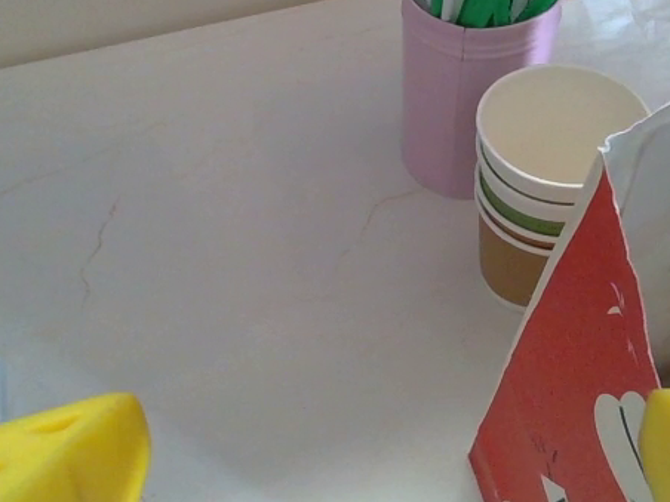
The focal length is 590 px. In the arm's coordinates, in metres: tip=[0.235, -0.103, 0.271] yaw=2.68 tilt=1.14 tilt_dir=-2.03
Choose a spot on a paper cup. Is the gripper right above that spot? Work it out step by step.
Paper cup: pixel (546, 117)
Where the gripper would land: below the picture
Gap right in the picture ≈ 0.087 m
Gap up in the picture ≈ 0.216 m
Picture right, in the arm's axes = (cos(yaw), sin(yaw)) = (cos(2.68), sin(2.68)) = (-0.895, 0.445)
Picture up, in the arm's axes = (-sin(yaw), cos(yaw)) = (-0.445, -0.895)
Move = gap right × picture right + gap up × picture up = 0.087 × (-0.895, 0.445) + 0.216 × (-0.445, -0.895) = (-0.174, -0.155) m
Target = tip + move = (0.235, -0.103) + (-0.174, -0.155) = (0.061, -0.258) m
Length of the move = √((-0.174)² + (-0.155)²) = 0.233 m
Lined up (within 0.02 m)? 0.233 ≥ 0.02, so no
